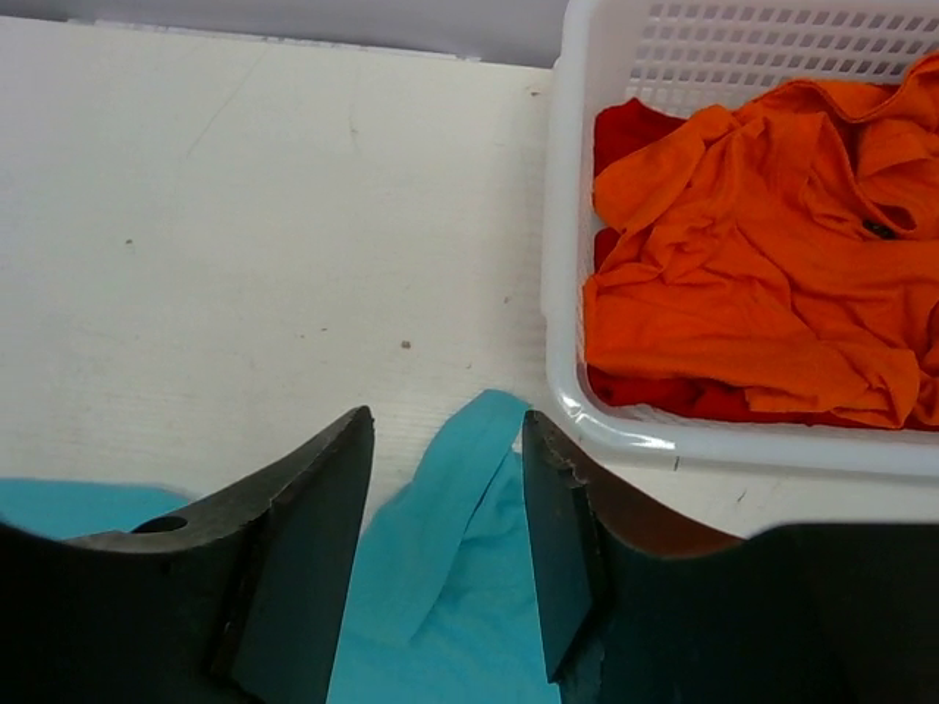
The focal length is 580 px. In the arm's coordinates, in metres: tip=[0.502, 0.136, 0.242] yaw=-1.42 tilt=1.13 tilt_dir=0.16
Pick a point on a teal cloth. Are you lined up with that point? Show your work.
Teal cloth: at (442, 629)
Spot straight below the gripper: (468, 468)
Error right in the image ≈ -0.015 m
Error up in the image ≈ -0.095 m
Image right, in the arm's axes = (cos(yaw), sin(yaw)) = (cos(-1.42), sin(-1.42)) = (0.150, -0.989)
Image up, in the arm's axes = (-sin(yaw), cos(yaw)) = (0.989, 0.150)
Move = error right · image right + error up · image up = -0.015 · (0.150, -0.989) + (-0.095) · (0.989, 0.150) = (-0.096, 0.001) m
New position = tip + move = (0.502, 0.136) + (-0.096, 0.001) = (0.406, 0.137) m
Distance to move = √((-0.096)² + 0.001²) = 0.096 m
Lined up (within 0.02 m)? 0.096 ≥ 0.02, so no
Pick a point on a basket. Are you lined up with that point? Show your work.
Basket: at (682, 57)
Spot straight below the gripper: (468, 468)
Error right in the image ≈ 0.131 m
Error up in the image ≈ 0.245 m
Image right, in the arm's axes = (cos(yaw), sin(yaw)) = (cos(-1.42), sin(-1.42)) = (0.150, -0.989)
Image up, in the arm's axes = (-sin(yaw), cos(yaw)) = (0.989, 0.150)
Move = error right · image right + error up · image up = 0.131 · (0.150, -0.989) + 0.245 · (0.989, 0.150) = (0.262, -0.093) m
New position = tip + move = (0.502, 0.136) + (0.262, -0.093) = (0.764, 0.043) m
Distance to move = √(0.262² + (-0.093)²) = 0.278 m
Lined up (within 0.02 m)? 0.278 ≥ 0.02, so no
